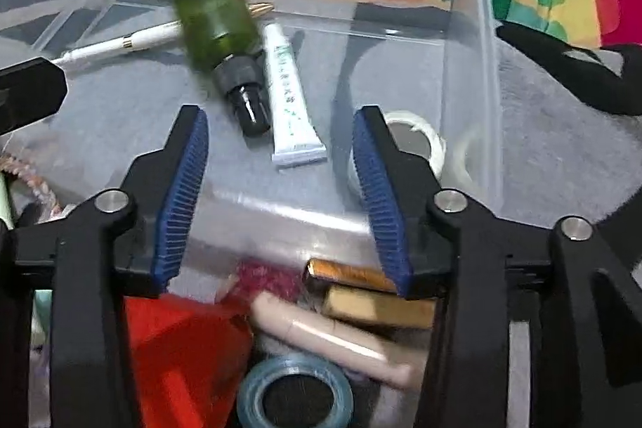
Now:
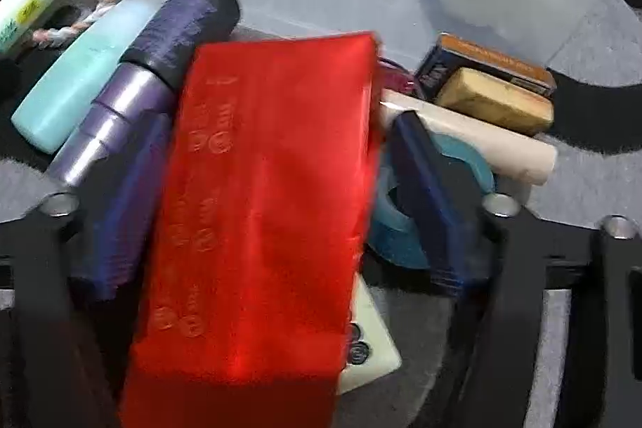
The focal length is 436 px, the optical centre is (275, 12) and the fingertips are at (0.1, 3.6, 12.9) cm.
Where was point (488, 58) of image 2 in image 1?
[353, 276]
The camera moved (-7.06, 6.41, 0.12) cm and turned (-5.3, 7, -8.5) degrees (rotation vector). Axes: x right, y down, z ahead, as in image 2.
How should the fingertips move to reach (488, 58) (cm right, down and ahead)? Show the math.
Match in image 1: (353, 276)
Lens distortion: noticeable, but triangulation still works here
Without the rotation = (353, 276) rotated by (5.3, -7, 8.5) degrees = (262, 226)
Shift in x = 262 − 488 = -226 px
Pixels from centre = 262 − 275 = -13 px
Depth = (focal length × move right − pixels from centre × move ahead) ÷ shift = (436 × (-7.06) − (-13) × 0.12) ÷ (-226) = (-3078.16 − (-1.56)) ÷ (-226) = -3076.6 ÷ (-226) = 13.6 cm
Right of the camera ≈ 7.3 cm
Down from the camera ≈ 1.6 cm
From the fingertips = (right, down, depth) − fingertips = (7.3, 1.6, 13.6) − (0.1, 3.6, 12.9) = (7.2, -2.0, 0.7) cm
Between the fingers? no
